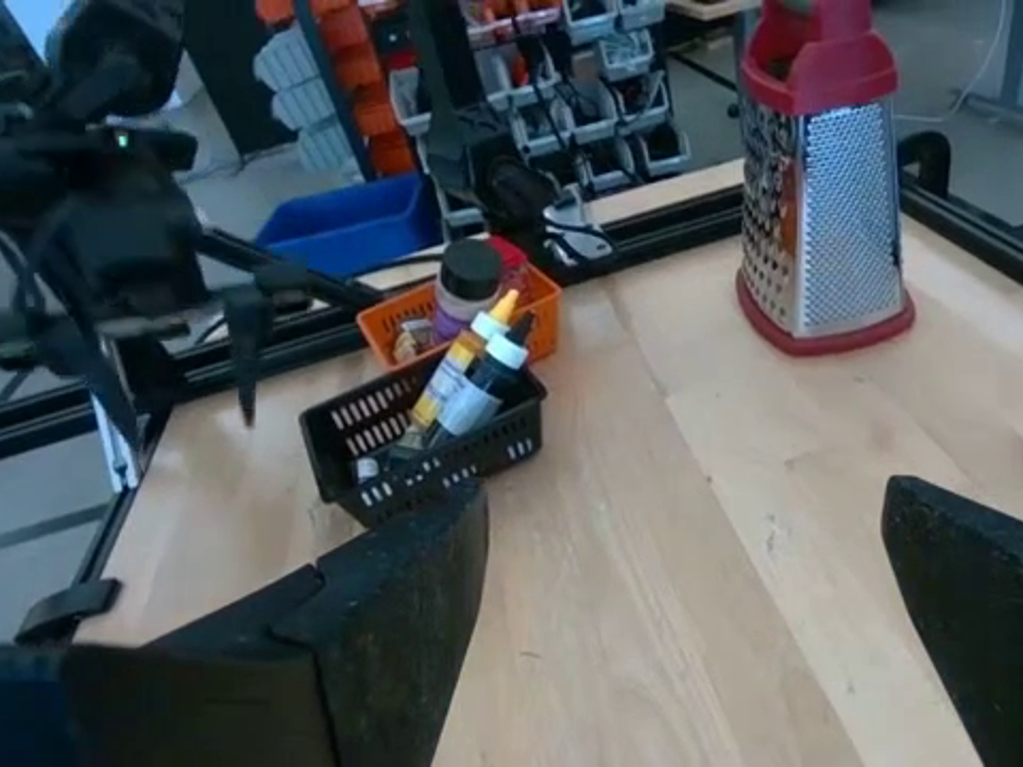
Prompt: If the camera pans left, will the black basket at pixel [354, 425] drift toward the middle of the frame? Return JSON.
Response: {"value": "yes"}

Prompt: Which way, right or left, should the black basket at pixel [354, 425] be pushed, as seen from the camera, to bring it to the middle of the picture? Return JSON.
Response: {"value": "right"}

